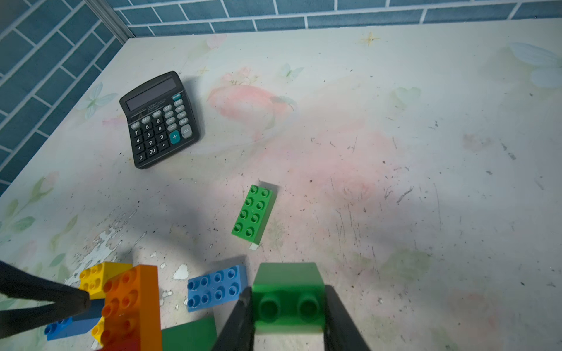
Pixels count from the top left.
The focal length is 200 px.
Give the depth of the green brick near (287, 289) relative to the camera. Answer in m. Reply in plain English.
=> The green brick near (287, 289) lies at roughly 0.085 m from the camera.
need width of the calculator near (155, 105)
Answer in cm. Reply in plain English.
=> The width of the calculator near (155, 105) is 12.6 cm.
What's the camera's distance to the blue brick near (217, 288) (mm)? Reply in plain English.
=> From the lens, the blue brick near (217, 288) is about 218 mm away.
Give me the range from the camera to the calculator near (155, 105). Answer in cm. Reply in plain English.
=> The calculator near (155, 105) sits 37.5 cm from the camera.
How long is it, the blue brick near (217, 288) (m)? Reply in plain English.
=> The maximum extent of the blue brick near (217, 288) is roughly 0.067 m.
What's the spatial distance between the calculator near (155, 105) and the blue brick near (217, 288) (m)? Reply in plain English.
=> Taking depth into account, the calculator near (155, 105) and the blue brick near (217, 288) are 0.337 m apart.
